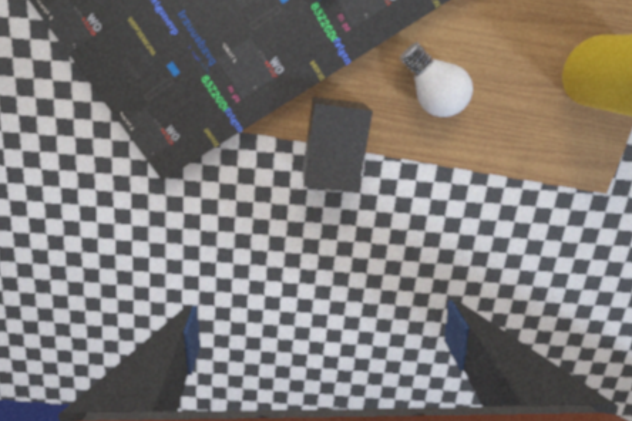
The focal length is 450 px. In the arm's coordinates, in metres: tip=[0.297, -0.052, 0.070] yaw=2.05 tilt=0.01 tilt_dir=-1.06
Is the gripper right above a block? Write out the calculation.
Block: pixel (336, 144)
Where the gripper would land: (307, 182)
Offset right in the image ≈ 0.015 m
Offset up in the image ≈ 0.033 m
Image right, in the arm's axes = (cos(yaw), sin(yaw)) = (cos(2.05), sin(2.05)) = (-0.461, 0.887)
Image up, in the arm's axes = (-sin(yaw), cos(yaw)) = (-0.887, -0.461)
Move = offset right × image right + offset up × image up = 0.015 × (-0.461, 0.887) + 0.033 × (-0.887, -0.461) = (-0.036, -0.002) m
Target = tip + move = (0.297, -0.052) + (-0.036, -0.002) = (0.261, -0.054) m
Distance to move = √((-0.036)² + (-0.002)²) = 0.036 m
Lined up (within 0.02 m)? 0.036 ≥ 0.02, so no
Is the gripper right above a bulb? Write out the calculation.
Bulb: pixel (437, 83)
Where the gripper would land: (307, 182)
Offset right in the image ≈ 0.071 m
Offset up in the image ≈ 0.066 m
Image right, in the arm's axes = (cos(yaw), sin(yaw)) = (cos(2.05), sin(2.05)) = (-0.461, 0.887)
Image up, in the arm's axes = (-sin(yaw), cos(yaw)) = (-0.887, -0.461)
Move = offset right × image right + offset up × image up = 0.071 × (-0.461, 0.887) + 0.066 × (-0.887, -0.461) = (-0.091, 0.033) m
Target = tip + move = (0.297, -0.052) + (-0.091, 0.033) = (0.206, -0.019) m
Distance to move = √((-0.091)² + 0.033²) = 0.097 m
Lined up (within 0.02 m)? 0.097 ≥ 0.02, so no
